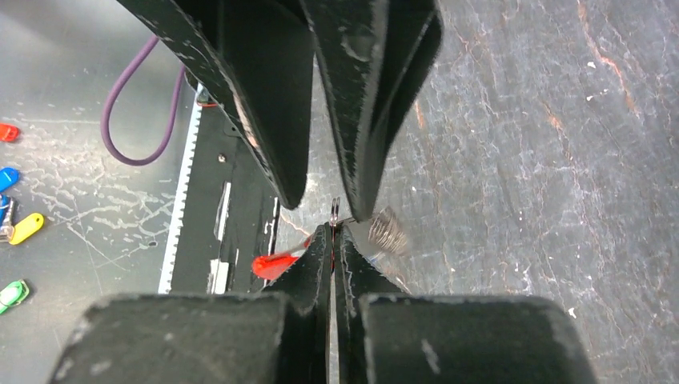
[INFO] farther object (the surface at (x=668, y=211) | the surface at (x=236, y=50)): the surface at (x=668, y=211)
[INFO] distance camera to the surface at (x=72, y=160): 440 millimetres
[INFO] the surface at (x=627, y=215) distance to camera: 409 millimetres
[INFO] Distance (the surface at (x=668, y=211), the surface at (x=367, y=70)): 504 millimetres
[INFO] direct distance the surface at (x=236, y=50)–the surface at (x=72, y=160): 456 millimetres
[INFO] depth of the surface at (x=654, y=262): 399 millimetres
